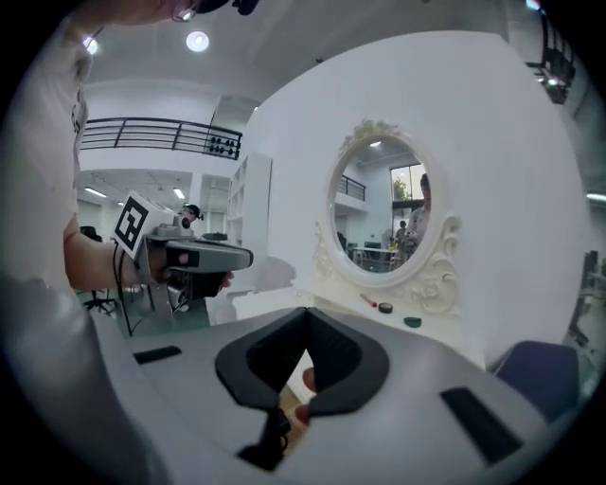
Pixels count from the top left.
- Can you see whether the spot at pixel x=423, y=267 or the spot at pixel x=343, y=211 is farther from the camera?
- The spot at pixel x=343, y=211.
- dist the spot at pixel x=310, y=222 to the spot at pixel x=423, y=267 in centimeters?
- 64.2 cm.
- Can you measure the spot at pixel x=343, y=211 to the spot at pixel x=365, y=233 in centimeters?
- 15.8 cm.
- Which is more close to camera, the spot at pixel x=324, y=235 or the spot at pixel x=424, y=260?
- The spot at pixel x=424, y=260.
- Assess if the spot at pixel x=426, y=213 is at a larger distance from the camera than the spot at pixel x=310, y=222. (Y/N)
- N.
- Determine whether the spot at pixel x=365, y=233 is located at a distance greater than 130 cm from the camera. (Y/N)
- N.
